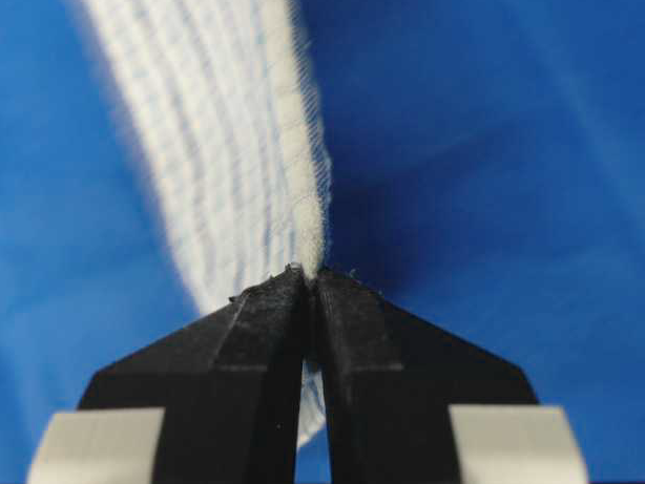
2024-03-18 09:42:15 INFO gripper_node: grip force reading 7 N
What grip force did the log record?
7 N
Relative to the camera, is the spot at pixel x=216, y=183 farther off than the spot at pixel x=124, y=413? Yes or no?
yes
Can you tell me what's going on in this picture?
Black gripper fingers are pinching the edge of a white cloth with faint stripes above a blue surface.
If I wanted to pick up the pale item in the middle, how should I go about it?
Pinch an edge and lift gently.
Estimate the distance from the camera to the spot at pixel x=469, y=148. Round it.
~12 in
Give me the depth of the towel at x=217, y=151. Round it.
~12 in
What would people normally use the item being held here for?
It looks like a cloth or towel, normally used for wiping or drying things.
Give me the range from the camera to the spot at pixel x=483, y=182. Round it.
~12 in
